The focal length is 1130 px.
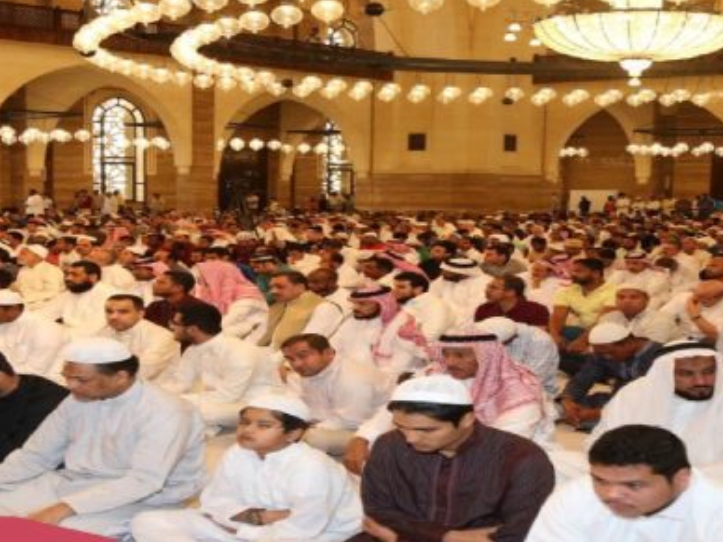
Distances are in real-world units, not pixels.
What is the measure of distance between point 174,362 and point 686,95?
14073mm

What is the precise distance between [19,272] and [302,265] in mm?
2215

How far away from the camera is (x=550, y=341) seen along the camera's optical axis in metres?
5.74

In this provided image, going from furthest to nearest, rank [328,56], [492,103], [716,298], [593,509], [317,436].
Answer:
[492,103]
[328,56]
[716,298]
[317,436]
[593,509]

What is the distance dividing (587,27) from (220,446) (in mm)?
4242

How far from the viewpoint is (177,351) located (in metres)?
6.00

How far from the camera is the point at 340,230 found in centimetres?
1397

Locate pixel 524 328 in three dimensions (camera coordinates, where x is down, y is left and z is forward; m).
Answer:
(0.29, -0.81, 5.70)

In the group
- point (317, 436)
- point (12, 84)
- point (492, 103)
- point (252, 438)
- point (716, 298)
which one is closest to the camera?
point (252, 438)

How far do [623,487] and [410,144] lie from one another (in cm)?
1869

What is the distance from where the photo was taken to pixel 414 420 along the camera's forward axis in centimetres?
287

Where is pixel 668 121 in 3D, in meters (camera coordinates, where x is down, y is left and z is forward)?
(-3.30, -6.79, 25.40)

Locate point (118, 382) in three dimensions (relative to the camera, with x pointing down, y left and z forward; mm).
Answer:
(356, 776, 3568)

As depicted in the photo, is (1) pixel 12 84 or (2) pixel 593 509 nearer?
(2) pixel 593 509

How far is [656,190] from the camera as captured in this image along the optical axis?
2591 cm

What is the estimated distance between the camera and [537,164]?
21.3 metres

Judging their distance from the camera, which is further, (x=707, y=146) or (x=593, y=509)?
(x=707, y=146)

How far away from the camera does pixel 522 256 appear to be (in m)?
10.5

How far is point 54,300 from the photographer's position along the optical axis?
7.75 m

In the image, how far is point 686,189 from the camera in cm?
2562

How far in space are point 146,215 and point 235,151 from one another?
7.50 meters

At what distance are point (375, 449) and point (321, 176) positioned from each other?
2395 centimetres
